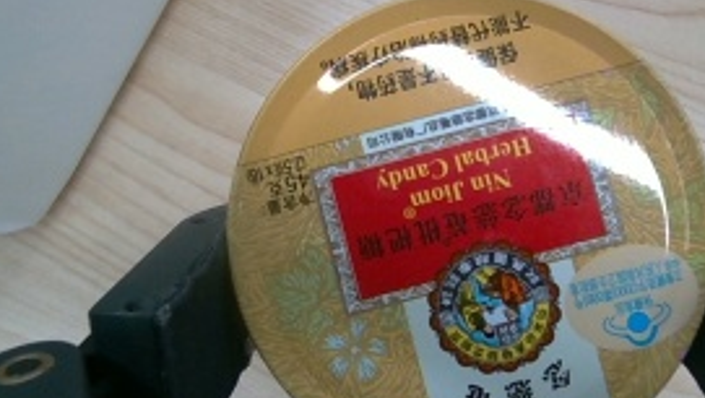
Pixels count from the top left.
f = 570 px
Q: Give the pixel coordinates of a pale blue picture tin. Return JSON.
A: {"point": null}
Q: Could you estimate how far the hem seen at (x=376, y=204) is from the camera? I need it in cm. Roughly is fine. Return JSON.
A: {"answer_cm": null}
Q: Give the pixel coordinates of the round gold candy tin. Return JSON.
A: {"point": [469, 235]}
